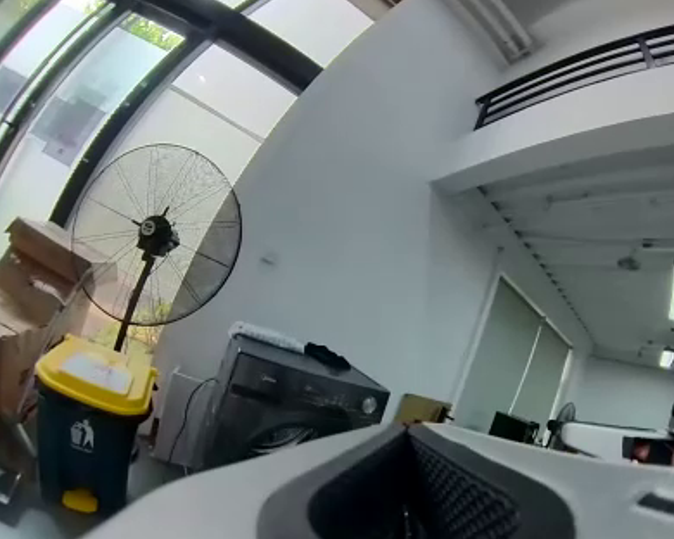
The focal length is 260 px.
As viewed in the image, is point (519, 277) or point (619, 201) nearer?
point (619, 201)

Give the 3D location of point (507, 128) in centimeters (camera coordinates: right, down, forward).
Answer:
(107.2, -98.9, 141.6)

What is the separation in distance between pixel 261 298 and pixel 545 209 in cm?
229.4

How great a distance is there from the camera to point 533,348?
292.8 centimetres

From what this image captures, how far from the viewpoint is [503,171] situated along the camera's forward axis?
144.6 cm

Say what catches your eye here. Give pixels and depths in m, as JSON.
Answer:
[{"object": "machine", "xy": [294, 394], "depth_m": 0.767}]

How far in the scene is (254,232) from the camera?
58.07 inches

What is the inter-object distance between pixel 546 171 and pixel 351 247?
1.537m

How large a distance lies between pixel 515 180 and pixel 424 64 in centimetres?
130.4

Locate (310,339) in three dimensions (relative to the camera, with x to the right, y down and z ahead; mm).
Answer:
(-171, 422, 1585)

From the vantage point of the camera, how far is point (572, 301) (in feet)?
8.969

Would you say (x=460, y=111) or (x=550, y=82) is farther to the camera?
(x=460, y=111)

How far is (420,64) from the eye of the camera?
1918mm

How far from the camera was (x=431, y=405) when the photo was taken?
1925mm

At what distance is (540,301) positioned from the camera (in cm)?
270.3

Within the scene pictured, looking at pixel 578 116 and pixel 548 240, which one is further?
pixel 548 240

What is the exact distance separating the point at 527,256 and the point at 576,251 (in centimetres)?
54.8

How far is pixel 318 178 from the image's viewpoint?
1.611 m
